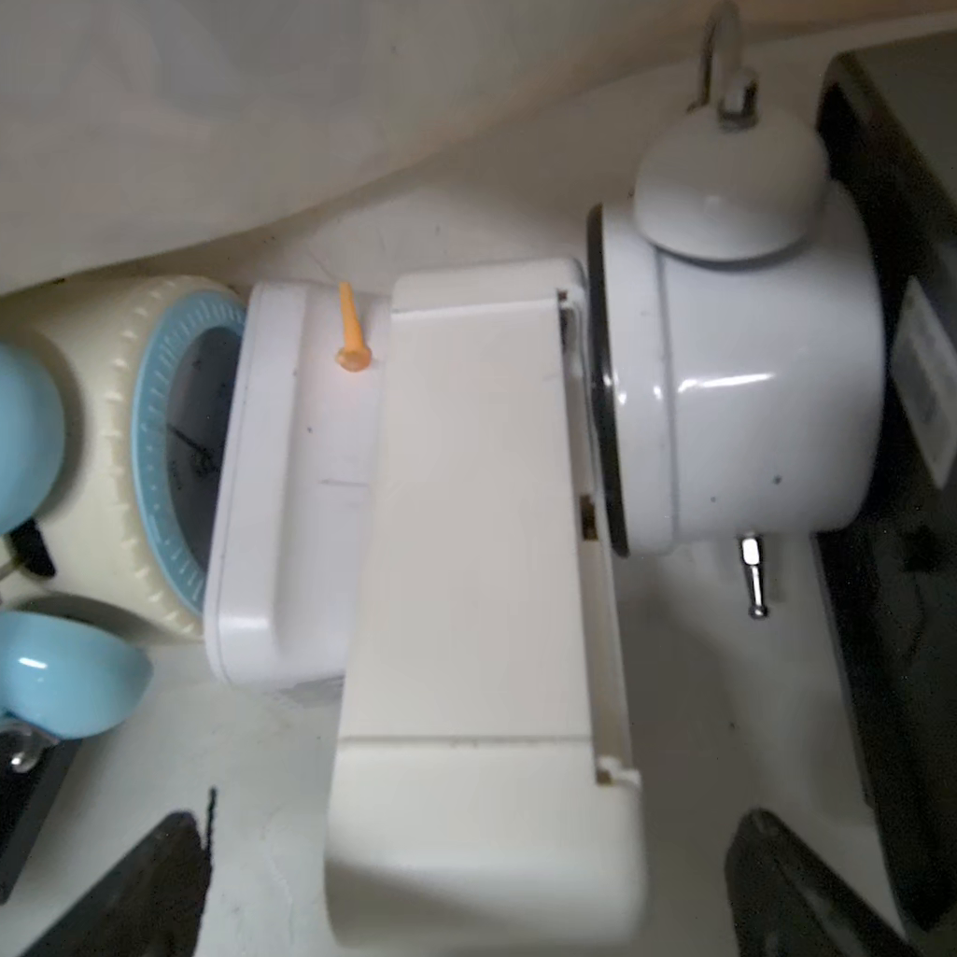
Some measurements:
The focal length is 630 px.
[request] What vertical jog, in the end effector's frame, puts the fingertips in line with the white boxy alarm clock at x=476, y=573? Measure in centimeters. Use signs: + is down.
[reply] -3.0
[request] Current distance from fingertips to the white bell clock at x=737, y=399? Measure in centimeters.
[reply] 8.4
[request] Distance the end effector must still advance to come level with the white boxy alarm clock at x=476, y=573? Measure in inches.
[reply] 1.1
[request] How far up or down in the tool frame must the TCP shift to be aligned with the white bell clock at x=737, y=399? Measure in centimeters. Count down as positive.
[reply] -5.2
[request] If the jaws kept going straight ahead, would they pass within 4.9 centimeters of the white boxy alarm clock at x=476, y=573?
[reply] yep
